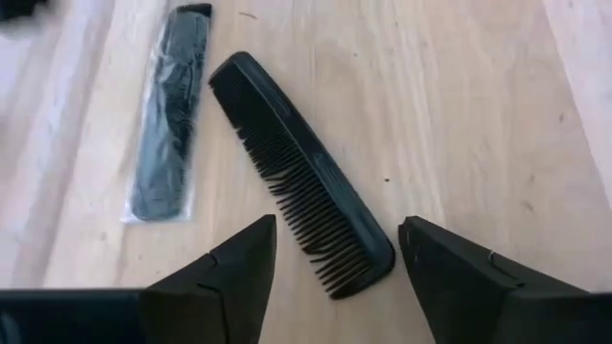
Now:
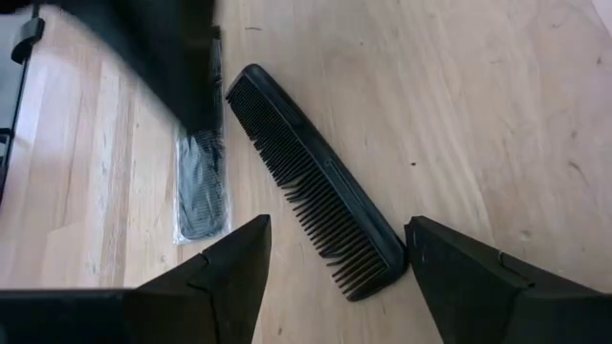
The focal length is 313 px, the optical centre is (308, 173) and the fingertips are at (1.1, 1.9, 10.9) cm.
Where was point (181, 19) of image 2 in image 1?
out of view
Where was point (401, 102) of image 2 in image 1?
[384, 119]
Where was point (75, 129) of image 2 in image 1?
[19, 81]
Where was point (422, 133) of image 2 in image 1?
[399, 152]
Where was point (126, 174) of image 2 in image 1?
[76, 138]
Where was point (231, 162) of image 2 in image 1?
[201, 146]
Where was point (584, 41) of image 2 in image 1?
[551, 97]
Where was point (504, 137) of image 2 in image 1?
[472, 170]
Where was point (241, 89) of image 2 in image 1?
[227, 75]
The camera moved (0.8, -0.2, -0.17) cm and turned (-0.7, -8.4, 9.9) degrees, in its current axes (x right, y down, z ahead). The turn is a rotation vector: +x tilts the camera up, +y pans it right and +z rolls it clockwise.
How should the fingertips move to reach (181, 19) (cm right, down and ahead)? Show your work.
Same point in image 1: out of view, so can't triangulate
Depth by eye ≈ 10.6 cm
Right of the camera = (x − centre x) × depth ÷ focal length = (181 − 308) × 10.6 ÷ 313 = -4.3 cm
Down from the camera = (y − centre y) × depth ÷ focal length = (19 − 173) × 10.6 ÷ 313 = -5.2 cm
From the fingertips = (right, down, depth) − fingertips = (-4.3, -5.2, 10.6) − (1.1, 1.9, 10.9) = (-5.4, -7.1, -0.3) cm
Would closing now pinch that exact spot? no
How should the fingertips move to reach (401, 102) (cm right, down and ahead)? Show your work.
Same point in image 1: (384, 119)
Lens distortion: small
With the camera's turn undone = (384, 119) rotated by (0.7, 8.4, -9.9) degrees = (423, 96)
Parallax in x = 423 − 401 = 22 px
Pixels from centre = 423 − 308 = 115 px
Depth = (focal length × move right − pixels from centre × move ahead) ÷ parallax = (313 × 0.8 − 115 × (-0.17)) ÷ 22 = (250.4 − (-19.55)) ÷ 22 = 269.95 ÷ 22 = 12.3 cm
Right of the camera = (x − centre x) × depth ÷ focal length = (401 − 308) × 12.3 ÷ 313 = 3.7 cm
Down from the camera = (y − centre y) × depth ÷ focal length = (102 − 173) × 12.3 ÷ 313 = -2.8 cm
From the fingertips = (right, down, depth) − fingertips = (3.7, -2.8, 12.3) − (1.1, 1.9, 10.9) = (2.6, -4.7, 1.4) cm
Would closing now pinch that exact spot? no
